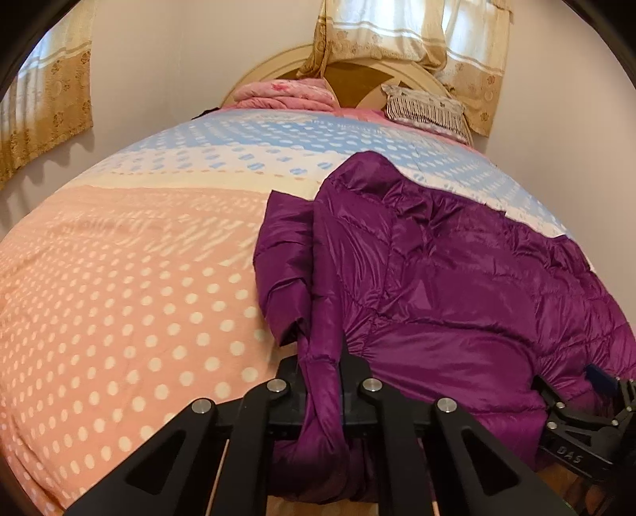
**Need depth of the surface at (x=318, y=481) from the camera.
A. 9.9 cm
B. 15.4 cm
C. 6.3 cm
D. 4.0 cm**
C. 6.3 cm

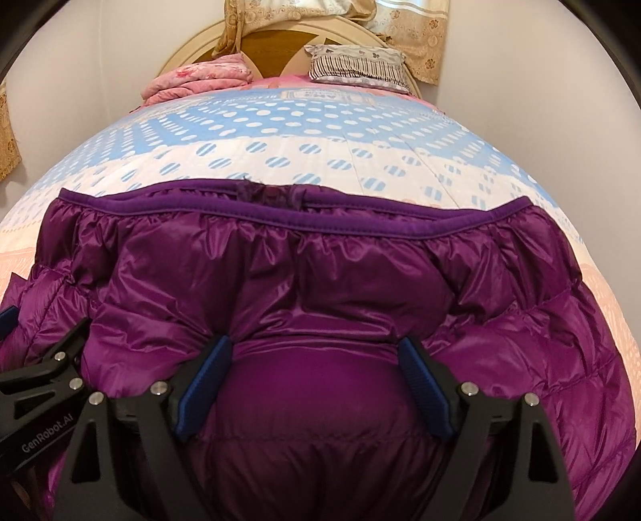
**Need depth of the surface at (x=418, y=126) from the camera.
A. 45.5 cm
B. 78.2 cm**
A. 45.5 cm

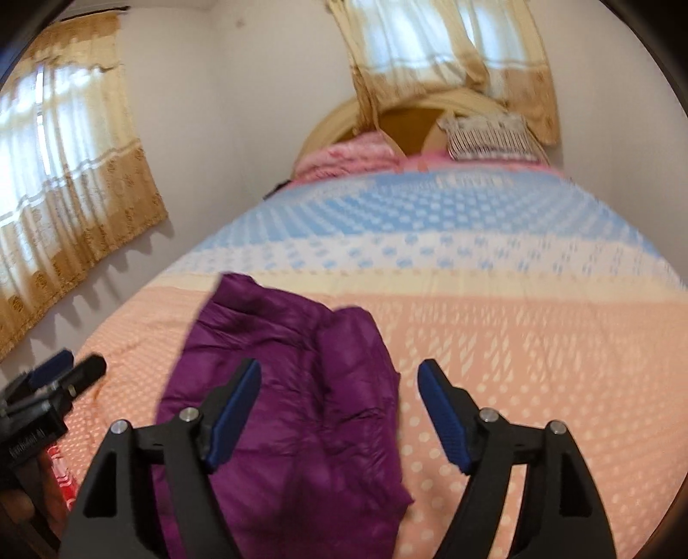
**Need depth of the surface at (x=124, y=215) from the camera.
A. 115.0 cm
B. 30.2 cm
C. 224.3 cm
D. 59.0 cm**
A. 115.0 cm

